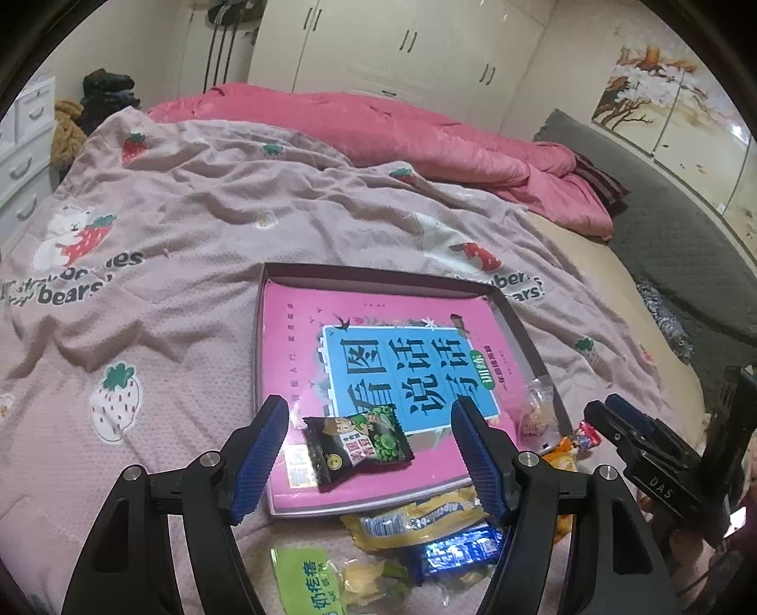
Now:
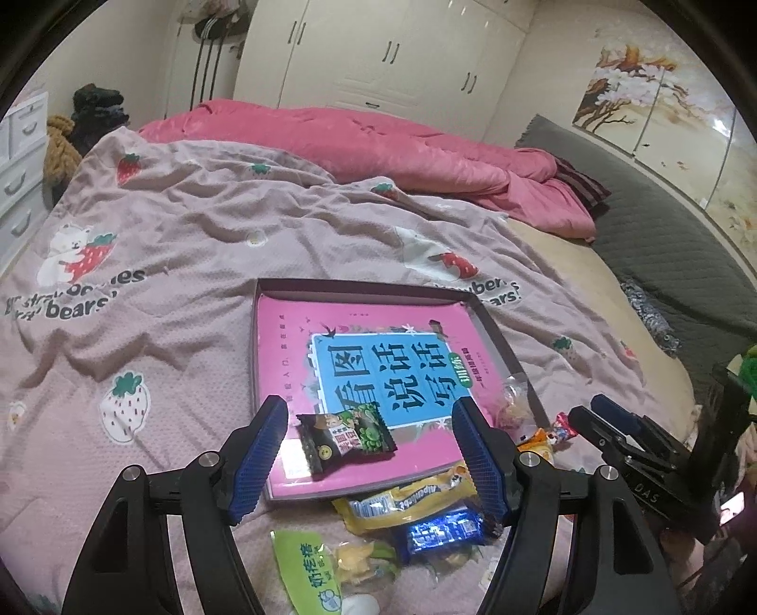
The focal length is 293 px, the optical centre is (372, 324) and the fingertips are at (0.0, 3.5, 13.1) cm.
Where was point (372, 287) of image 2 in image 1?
[390, 276]
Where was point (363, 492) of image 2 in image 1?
[376, 507]
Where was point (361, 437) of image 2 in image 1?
[376, 445]
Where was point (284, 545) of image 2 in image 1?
[286, 563]
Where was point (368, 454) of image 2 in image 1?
[382, 464]
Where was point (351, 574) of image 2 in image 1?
[358, 596]
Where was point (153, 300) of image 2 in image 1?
[150, 285]
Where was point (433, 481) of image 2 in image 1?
[454, 497]
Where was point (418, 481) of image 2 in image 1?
[437, 496]
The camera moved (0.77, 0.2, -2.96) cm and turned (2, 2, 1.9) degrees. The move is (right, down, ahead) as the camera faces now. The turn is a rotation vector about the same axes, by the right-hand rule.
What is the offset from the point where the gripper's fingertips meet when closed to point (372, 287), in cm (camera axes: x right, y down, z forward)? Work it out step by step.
Match in image 1: (390, 276)
Lens distortion: small
Corrected for the turn = (390, 276) rotated by (-2, -2, -1.9) degrees = (378, 286)
Parallax in x = 378 - 372 = 6 px, too small to triangulate
Depth by eye ~ 35.5 cm
Right of the camera = (x - centre x) * depth / focal length = (372 - 372) * 35.5 / 293 = 0.0 cm
Down from the camera = (y - centre y) * depth / focal length = (287 - 324) * 35.5 / 293 = -4.5 cm
Offset = (right, down, depth) - fingertips = (0.0, -4.5, 35.5) - (0.0, 3.5, 13.1) = (0.0, -8.0, 22.4) cm
If I closed now, would that point be between the fingertips? no
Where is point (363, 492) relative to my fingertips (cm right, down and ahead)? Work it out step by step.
Match in image 1: (376, 507)
Lens distortion: too large to triangulate
Depth by eye ~ 18.3 cm
Right of the camera ~ -0.6 cm
Down from the camera ~ 11.9 cm
Offset = (right, down, depth) - fingertips = (-0.6, 11.9, 18.3) - (0.0, 3.5, 13.1) = (-0.6, 8.4, 5.2) cm
If I closed now, would that point be between the fingertips? no
